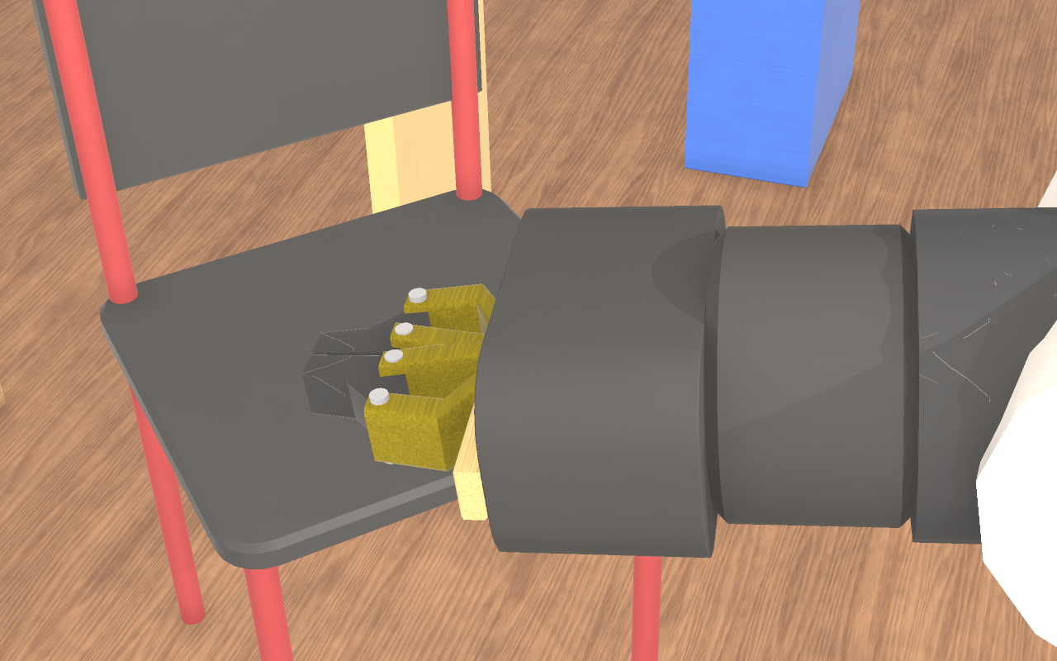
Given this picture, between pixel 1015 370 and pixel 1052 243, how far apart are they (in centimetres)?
3.1

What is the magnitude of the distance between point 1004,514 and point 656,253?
0.097 meters

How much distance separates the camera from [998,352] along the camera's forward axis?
0.324 meters

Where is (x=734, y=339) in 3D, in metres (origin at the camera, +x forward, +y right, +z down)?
(0.338, 0.044, 0.002)

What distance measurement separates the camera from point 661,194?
8.345 feet

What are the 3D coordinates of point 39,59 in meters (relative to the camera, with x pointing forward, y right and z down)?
(2.965, -0.916, -0.508)

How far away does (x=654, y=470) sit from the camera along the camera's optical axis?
0.335m

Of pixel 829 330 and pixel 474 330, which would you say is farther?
pixel 474 330

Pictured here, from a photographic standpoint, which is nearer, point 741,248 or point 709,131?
point 741,248

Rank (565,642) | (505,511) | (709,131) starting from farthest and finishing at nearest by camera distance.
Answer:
(709,131) → (565,642) → (505,511)

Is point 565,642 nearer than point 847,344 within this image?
No

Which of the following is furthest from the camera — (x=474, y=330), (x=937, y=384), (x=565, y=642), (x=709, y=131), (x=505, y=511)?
(x=709, y=131)

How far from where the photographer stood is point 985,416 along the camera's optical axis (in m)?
0.324

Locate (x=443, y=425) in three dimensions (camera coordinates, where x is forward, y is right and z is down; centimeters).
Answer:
(36.0, -1.9, 2.1)

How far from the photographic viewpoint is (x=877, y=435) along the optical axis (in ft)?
1.093

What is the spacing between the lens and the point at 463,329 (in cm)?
40.0

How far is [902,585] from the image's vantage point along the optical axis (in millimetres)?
1856

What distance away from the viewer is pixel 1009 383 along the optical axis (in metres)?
0.323

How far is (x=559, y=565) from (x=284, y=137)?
2.109 feet

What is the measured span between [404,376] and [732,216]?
2150mm

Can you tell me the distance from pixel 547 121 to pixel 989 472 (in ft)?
8.039

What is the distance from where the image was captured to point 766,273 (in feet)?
1.129

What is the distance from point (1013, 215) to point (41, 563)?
1742mm
